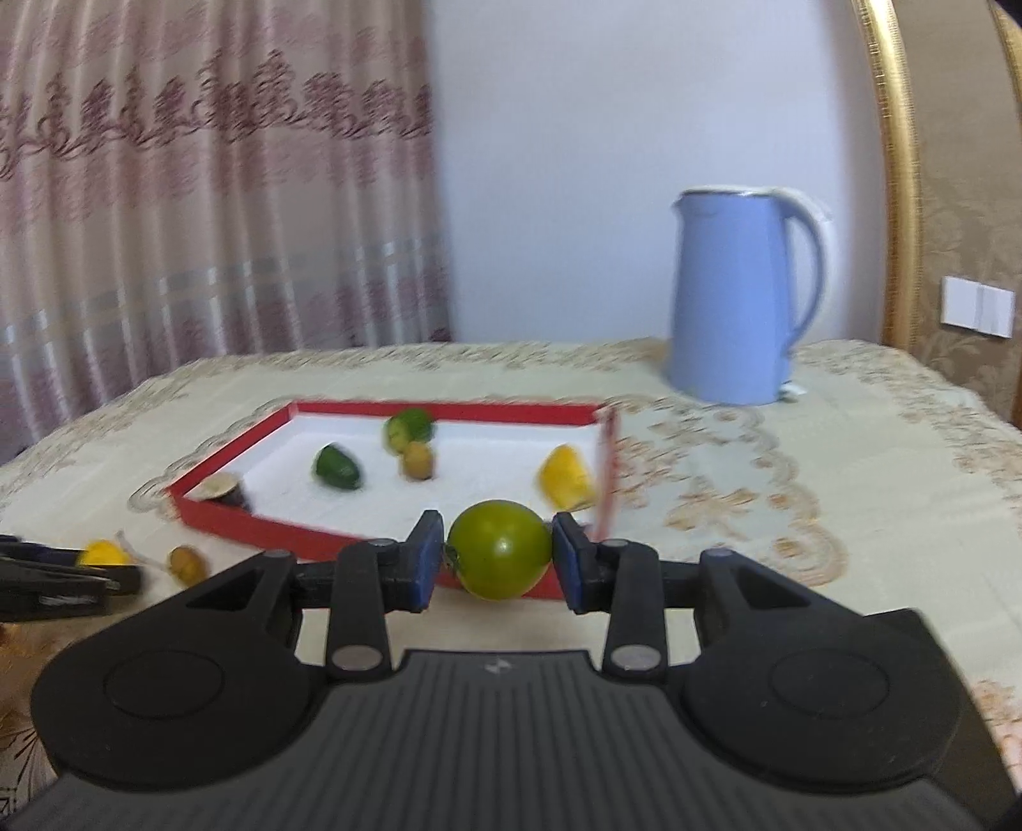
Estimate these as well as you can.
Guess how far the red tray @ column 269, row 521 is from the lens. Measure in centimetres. Somewhere near 26.6 centimetres.
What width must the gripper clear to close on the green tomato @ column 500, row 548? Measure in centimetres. It's about 2.9 centimetres across.
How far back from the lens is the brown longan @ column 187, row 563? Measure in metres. Roughly 0.244 metres.
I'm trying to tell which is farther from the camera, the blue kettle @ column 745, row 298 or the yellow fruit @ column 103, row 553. I think the blue kettle.
